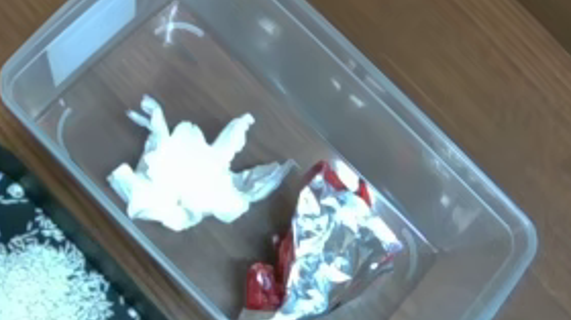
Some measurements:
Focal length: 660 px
| camera-to-point at 186,270 distance (cm) | 47.4 |
| the white napkin at 196,176 range from camera (cm) | 45.4 |
| the point at 190,17 z distance from camera (cm) | 52.7 |
| viewer distance to the point at 123,200 (cm) | 47.0 |
| camera depth of the point at 472,229 (cm) | 48.1 |
| the point at 339,119 depth (cm) | 50.5 |
| viewer distance to the point at 25,212 (cm) | 45.1 |
